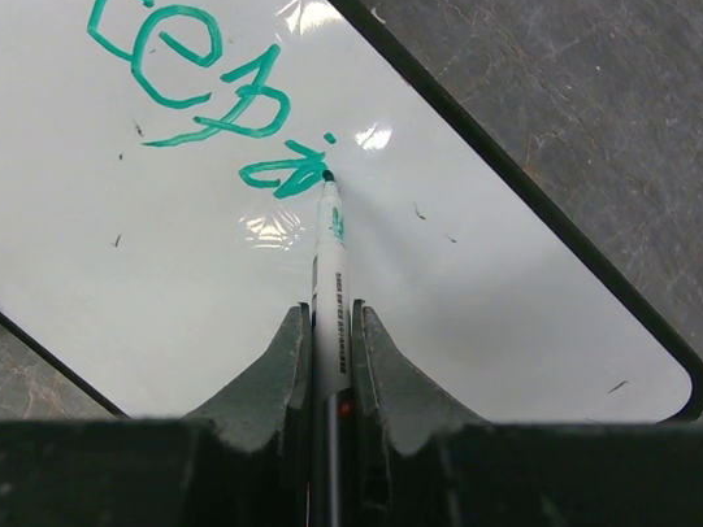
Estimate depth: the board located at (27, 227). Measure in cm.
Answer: Approximately 22.3 centimeters
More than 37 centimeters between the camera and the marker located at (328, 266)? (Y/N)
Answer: N
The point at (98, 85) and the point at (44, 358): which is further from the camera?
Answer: The point at (44, 358)
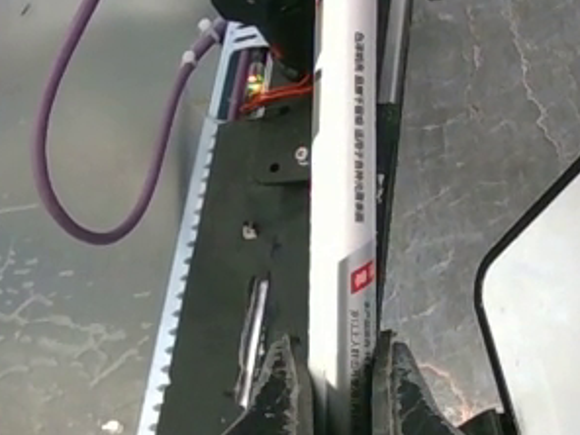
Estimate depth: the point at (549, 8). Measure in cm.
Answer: Approximately 47.6 centimeters
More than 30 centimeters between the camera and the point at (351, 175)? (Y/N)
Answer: N
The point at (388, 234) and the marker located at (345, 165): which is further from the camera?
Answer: The point at (388, 234)
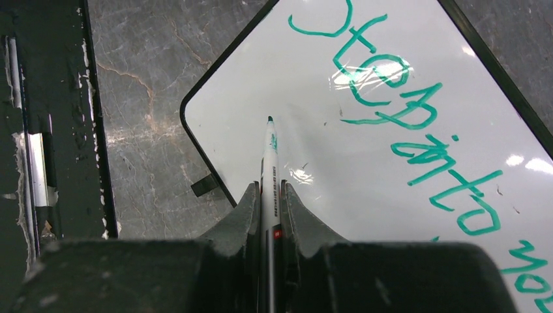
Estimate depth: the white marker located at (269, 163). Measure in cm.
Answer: Approximately 15.1 centimeters
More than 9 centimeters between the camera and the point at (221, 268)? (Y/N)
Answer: N
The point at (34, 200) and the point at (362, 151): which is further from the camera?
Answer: The point at (34, 200)
